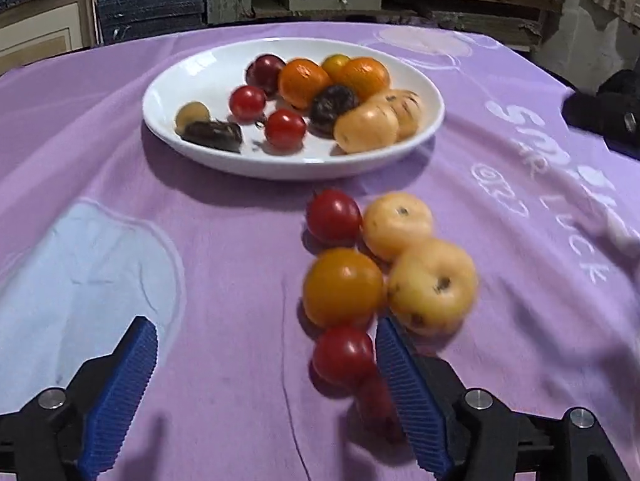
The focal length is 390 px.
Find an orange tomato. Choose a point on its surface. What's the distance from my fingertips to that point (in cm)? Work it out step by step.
Where the fingertips would meet: pixel (266, 322), depth ≈ 13.1 cm
Orange tomato: pixel (342, 288), depth ≈ 16.7 cm
Ahead = object depth − fingertip depth = 16.7 − 13.1 = 3.6 cm
Right of the fingertips ≈ 3.4 cm
Down from the fingertips ≈ -0.6 cm
Straight-line distance = √(ahead² + right² + down²) = √(3.6² + 3.4² + (-0.6)²) = 5.0 cm
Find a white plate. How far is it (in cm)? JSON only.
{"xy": [175, 88], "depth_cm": 34.2}
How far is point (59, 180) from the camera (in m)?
0.29
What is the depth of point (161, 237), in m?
0.24
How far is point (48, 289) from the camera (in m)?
0.20
